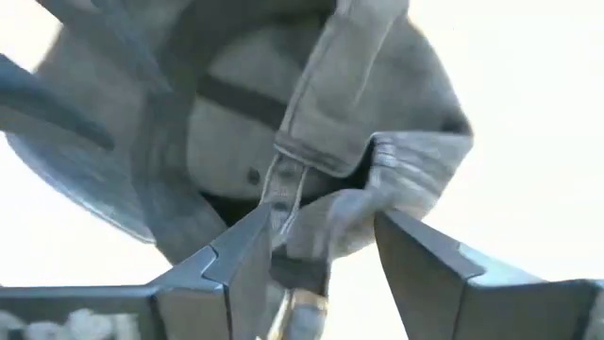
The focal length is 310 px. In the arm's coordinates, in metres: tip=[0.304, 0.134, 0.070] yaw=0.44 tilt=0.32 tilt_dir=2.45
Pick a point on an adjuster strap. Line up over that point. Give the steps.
Adjuster strap: pixel (282, 204)
Spot straight below the gripper: (336, 192)
Gap right in the image ≈ -0.021 m
Gap up in the image ≈ 0.002 m
Image right, in the arm's axes = (cos(yaw), sin(yaw)) = (cos(0.44), sin(0.44)) = (0.905, 0.426)
Image up, in the arm's axes = (-sin(yaw), cos(yaw)) = (-0.426, 0.905)
Move = gap right * image right + gap up * image up = -0.021 * (0.905, 0.426) + 0.002 * (-0.426, 0.905) = (-0.020, -0.007) m
Target = tip + move = (0.304, 0.134) + (-0.020, -0.007) = (0.284, 0.127) m
Length of the move = sqrt((-0.020)^2 + (-0.007)^2) = 0.021 m
Lined up before moving (within 0.02 m)? 0.021 >= 0.02, so no
